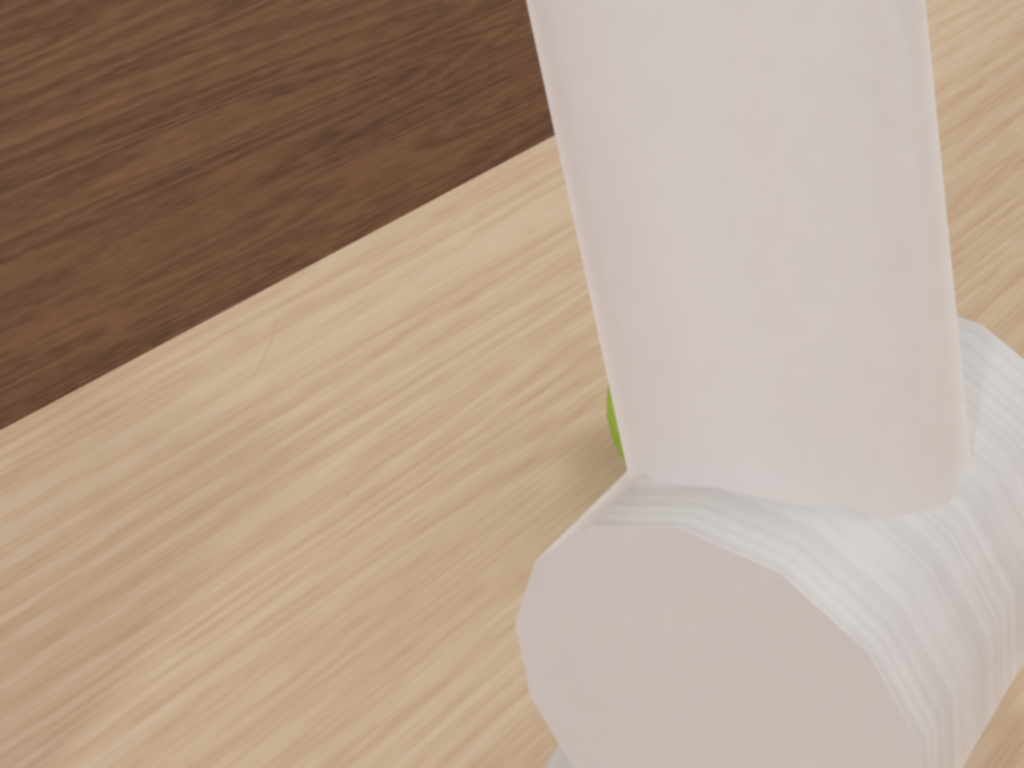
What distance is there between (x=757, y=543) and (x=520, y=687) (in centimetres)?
17.1

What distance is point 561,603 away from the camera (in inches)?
9.48

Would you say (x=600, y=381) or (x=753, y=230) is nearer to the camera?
(x=753, y=230)

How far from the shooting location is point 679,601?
22.4 centimetres

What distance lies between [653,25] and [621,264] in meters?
0.037

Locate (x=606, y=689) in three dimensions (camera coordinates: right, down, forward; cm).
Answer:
(1.5, 5.0, 24.5)

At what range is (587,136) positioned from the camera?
20.9 cm

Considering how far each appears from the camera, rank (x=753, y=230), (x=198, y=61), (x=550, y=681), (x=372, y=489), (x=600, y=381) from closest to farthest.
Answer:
(x=753, y=230) → (x=550, y=681) → (x=372, y=489) → (x=600, y=381) → (x=198, y=61)

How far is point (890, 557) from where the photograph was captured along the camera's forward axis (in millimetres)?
219

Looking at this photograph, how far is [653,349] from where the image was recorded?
220 millimetres

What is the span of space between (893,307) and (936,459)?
2.8 centimetres

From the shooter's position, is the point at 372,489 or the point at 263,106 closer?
the point at 372,489

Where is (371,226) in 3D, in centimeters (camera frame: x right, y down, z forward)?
(-9.1, -10.2, 97.5)

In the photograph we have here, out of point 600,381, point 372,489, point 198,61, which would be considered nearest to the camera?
point 372,489

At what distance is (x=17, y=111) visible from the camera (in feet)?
2.394

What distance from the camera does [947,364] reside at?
0.226 meters

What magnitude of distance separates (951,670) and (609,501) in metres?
0.057

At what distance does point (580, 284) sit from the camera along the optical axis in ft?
1.729

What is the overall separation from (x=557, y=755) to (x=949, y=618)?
11.7cm

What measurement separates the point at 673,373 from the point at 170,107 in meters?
0.637

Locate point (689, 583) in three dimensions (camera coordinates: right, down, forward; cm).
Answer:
(2.6, 2.9, 22.1)

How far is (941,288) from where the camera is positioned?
0.221 m
